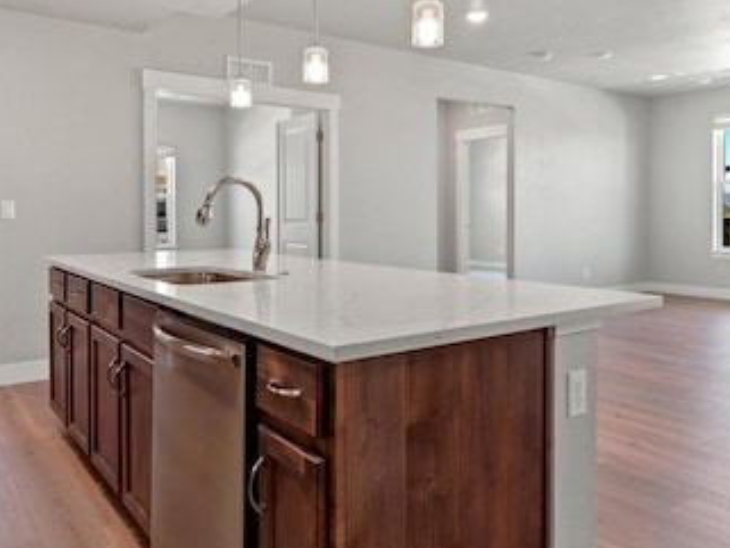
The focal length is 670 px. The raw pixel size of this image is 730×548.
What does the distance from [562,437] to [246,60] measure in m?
4.44

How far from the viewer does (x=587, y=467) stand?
1.63m

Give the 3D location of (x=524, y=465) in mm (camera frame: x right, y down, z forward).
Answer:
(358, 424, 1517)

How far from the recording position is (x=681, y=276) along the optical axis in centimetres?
870

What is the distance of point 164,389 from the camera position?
6.11 feet

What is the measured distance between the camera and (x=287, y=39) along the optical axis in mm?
5480

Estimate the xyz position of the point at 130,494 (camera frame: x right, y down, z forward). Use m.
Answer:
(-0.80, 0.75, 2.36)

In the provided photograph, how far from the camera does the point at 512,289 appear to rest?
1965mm

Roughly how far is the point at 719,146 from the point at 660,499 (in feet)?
22.9

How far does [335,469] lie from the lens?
1.25m

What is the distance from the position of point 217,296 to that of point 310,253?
380 centimetres

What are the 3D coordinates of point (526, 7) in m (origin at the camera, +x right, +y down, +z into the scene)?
(1.22, -2.01, 4.91)

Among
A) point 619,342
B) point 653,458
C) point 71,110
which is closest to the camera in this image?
point 653,458

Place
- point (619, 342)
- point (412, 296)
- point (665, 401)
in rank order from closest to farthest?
1. point (412, 296)
2. point (665, 401)
3. point (619, 342)

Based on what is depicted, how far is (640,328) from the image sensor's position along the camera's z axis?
6.05 m

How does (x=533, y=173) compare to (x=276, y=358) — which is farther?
(x=533, y=173)

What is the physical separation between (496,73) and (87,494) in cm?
585

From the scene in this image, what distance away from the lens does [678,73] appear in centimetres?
725

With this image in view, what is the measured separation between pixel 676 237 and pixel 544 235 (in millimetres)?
2260

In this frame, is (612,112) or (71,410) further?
(612,112)

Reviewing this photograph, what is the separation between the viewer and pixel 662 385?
13.6ft

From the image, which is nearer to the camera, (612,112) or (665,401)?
(665,401)

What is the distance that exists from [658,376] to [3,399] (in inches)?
160
